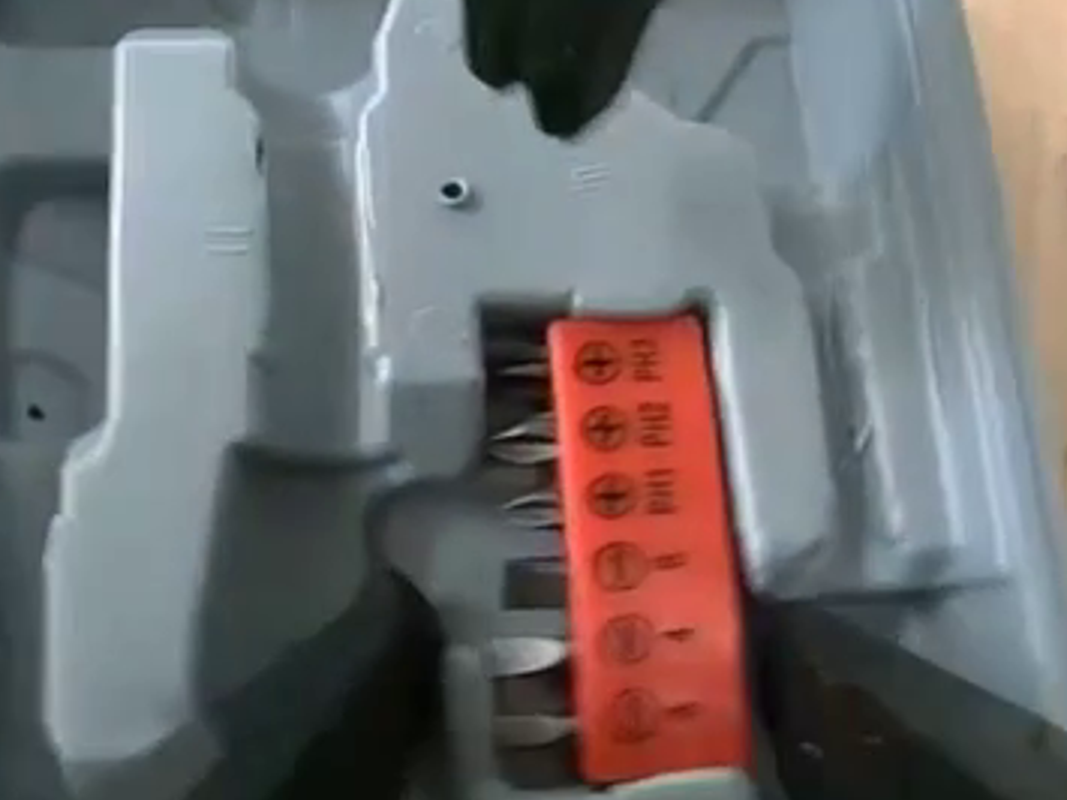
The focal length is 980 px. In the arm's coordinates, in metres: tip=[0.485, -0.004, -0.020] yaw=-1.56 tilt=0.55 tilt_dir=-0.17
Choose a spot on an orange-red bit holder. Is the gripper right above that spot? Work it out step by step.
Orange-red bit holder: pixel (629, 563)
Going straight down, the gripper lands at: (585, 633)
Error right in the image ≈ 0.001 m
Error up in the image ≈ 0.006 m
Image right, in the arm's axes = (cos(yaw), sin(yaw)) = (cos(-1.56), sin(-1.56)) = (0.011, -1.000)
Image up, in the arm's axes = (-sin(yaw), cos(yaw)) = (1.000, 0.011)
Move = error right · image right + error up · image up = 0.001 · (0.011, -1.000) + 0.006 · (1.000, 0.011) = (0.006, -0.001) m
Goal = tip + move = (0.485, -0.004) + (0.006, -0.001) = (0.491, -0.005) m
Distance to move = √(0.006² + (-0.001)²) = 0.006 m
Lined up (within 0.02 m)? 0.006 < 0.02, so yes
